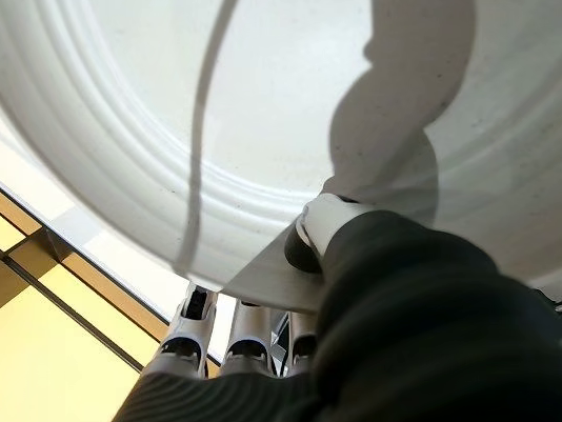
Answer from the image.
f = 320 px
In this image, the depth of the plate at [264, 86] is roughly 12 cm.
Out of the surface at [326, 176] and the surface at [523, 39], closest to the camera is the surface at [523, 39].
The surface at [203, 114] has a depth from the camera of 12 cm.
